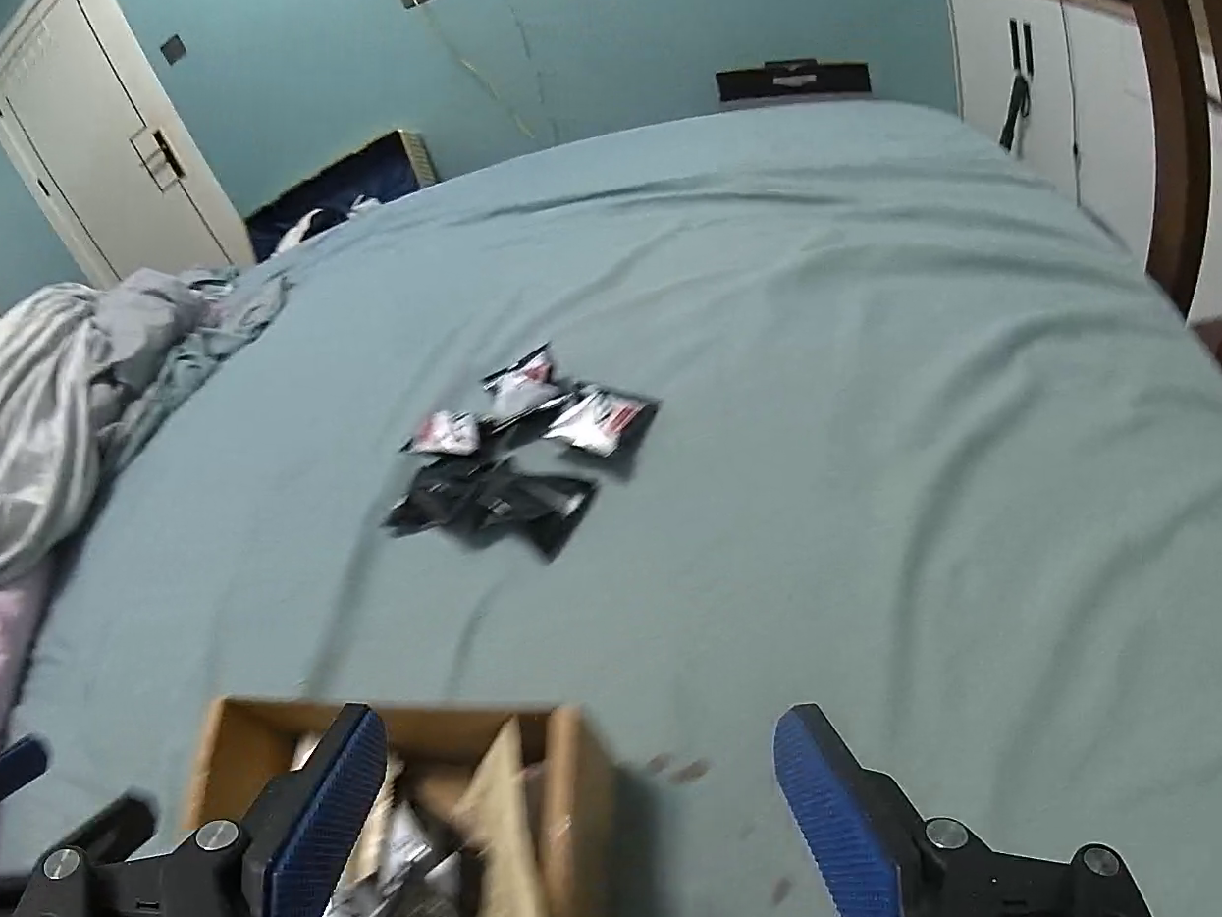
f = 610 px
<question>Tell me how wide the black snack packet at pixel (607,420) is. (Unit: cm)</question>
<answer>5.0</answer>
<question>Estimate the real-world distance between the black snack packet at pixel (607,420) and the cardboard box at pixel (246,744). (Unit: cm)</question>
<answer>26.4</answer>
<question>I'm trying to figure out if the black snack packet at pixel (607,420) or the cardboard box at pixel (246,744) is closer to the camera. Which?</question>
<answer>cardboard box</answer>
